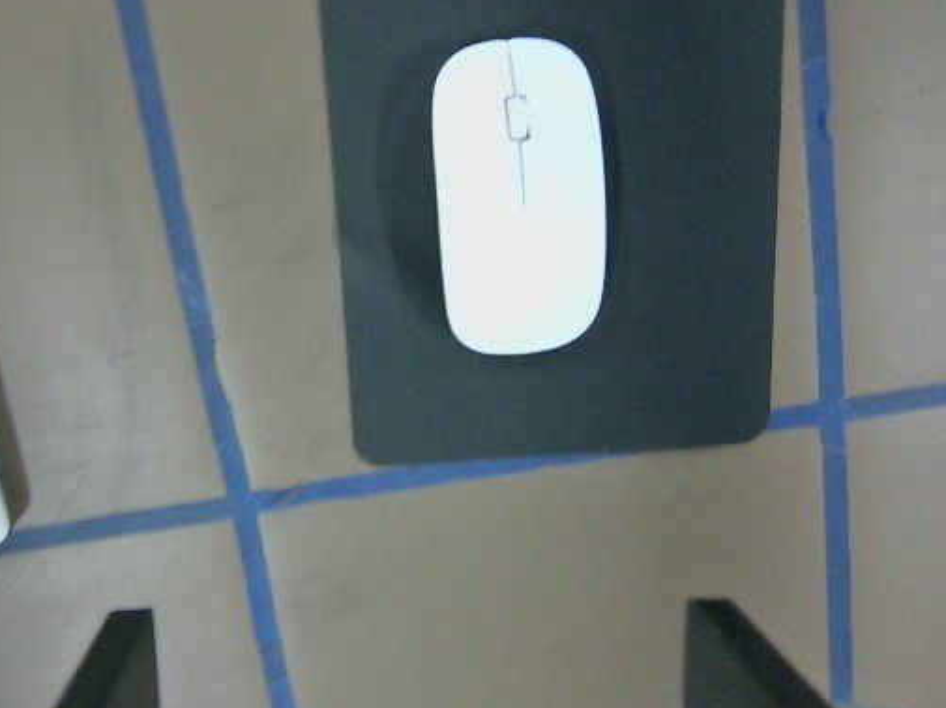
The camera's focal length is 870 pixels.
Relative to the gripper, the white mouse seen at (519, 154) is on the right.
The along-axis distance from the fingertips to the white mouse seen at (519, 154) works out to 150 millimeters.
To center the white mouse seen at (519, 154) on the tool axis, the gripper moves 46 millimeters right and 99 millimeters up.
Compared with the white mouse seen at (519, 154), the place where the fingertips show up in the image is lower.
